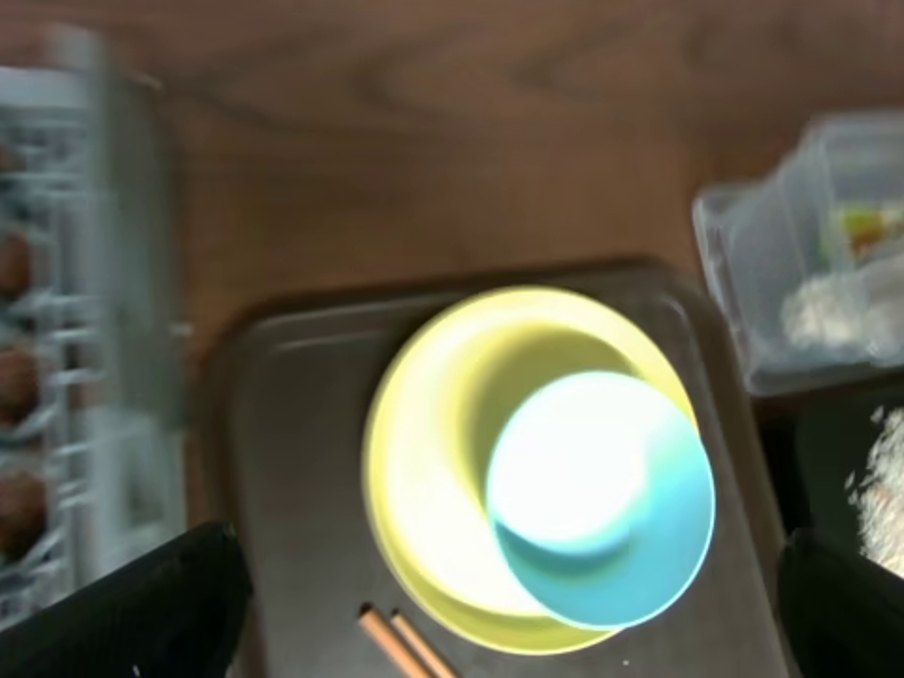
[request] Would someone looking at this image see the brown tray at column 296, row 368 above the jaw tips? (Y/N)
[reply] Y
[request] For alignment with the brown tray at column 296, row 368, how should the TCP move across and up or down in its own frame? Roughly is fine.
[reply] left by 11 cm and down by 8 cm
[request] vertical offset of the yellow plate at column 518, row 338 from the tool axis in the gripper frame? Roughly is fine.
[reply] down by 8 cm
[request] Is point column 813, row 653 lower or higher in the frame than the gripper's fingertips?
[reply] lower
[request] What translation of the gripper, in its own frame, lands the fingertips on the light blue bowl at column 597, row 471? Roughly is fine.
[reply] right by 5 cm, down by 15 cm and forward by 21 cm
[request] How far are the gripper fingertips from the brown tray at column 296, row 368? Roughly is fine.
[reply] 24 cm
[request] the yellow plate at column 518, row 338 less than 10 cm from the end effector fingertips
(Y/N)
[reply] N
